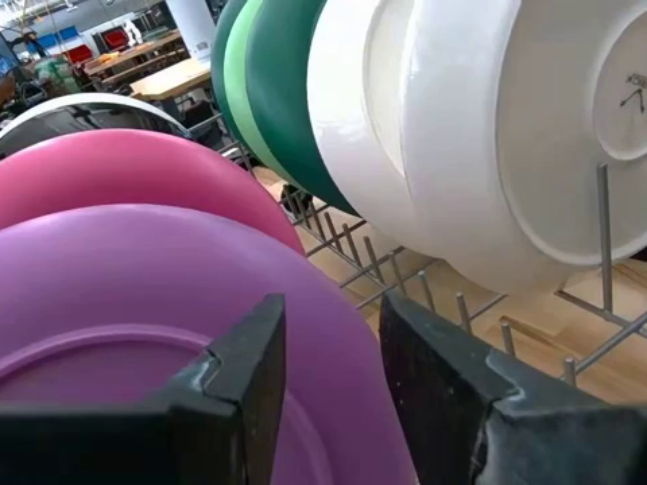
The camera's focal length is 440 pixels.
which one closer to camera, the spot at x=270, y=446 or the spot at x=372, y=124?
spot at x=270, y=446
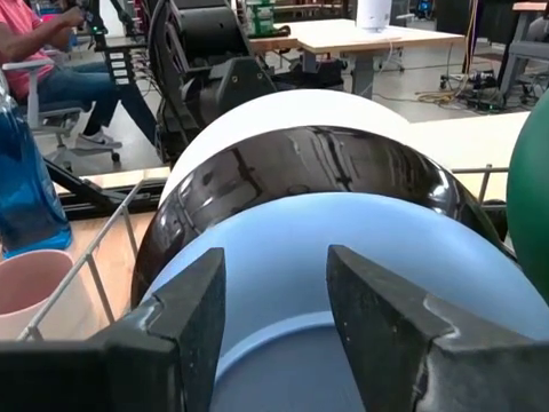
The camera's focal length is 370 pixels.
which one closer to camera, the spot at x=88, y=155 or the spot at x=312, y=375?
spot at x=312, y=375
